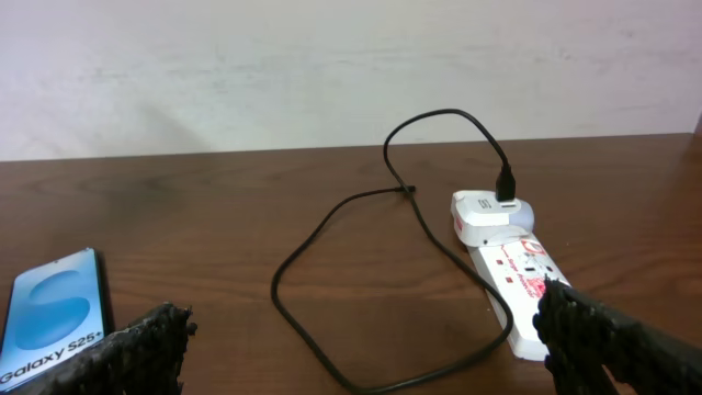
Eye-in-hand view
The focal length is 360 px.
Measured sideways from the fingers, the position of the phone seen at (59, 312) is 260 millimeters to the left.
The lateral shift required before the jaws line up with the white adapter seen at (494, 224) is 132 millimeters to the right.
The remaining forward travel before the fingers are even with the white adapter seen at (494, 224) is 213 millimeters.
From where the picture was taken, the phone seen at (59, 312) is about 317 millimeters away.
